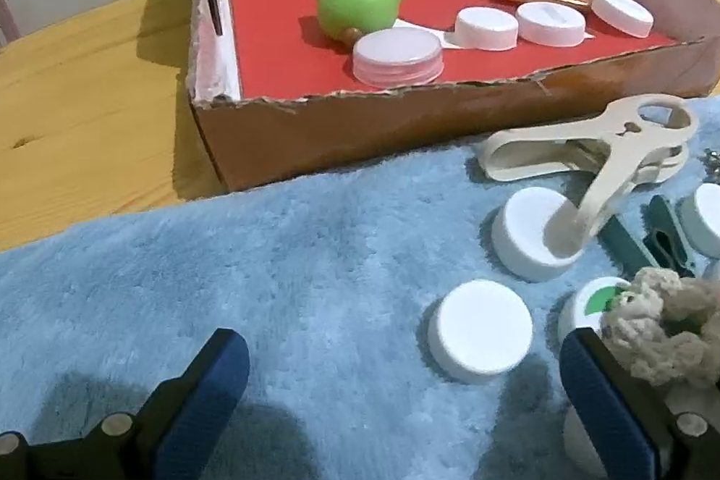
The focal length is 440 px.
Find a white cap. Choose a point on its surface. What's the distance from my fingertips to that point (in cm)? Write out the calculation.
Where the fingertips would meet: at (402, 327), depth ≈ 13.1 cm
White cap: at (480, 339), depth ≈ 11.8 cm
Forward = object depth − fingertip depth = 11.8 − 13.1 = -1.3 cm
Right of the fingertips ≈ 2.2 cm
Down from the fingertips ≈ 0.0 cm
Total distance = √(forward² + right² + down²) = √((-1.3)² + 2.2² + 0.0²) = 2.6 cm
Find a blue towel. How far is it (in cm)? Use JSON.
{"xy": [113, 326], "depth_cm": 11.9}
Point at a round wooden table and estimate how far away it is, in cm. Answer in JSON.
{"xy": [41, 116], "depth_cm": 18.2}
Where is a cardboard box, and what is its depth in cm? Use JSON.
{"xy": [388, 138], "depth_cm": 15.1}
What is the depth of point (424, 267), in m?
0.140
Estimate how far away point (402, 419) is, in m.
0.113
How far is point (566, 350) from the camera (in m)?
0.105
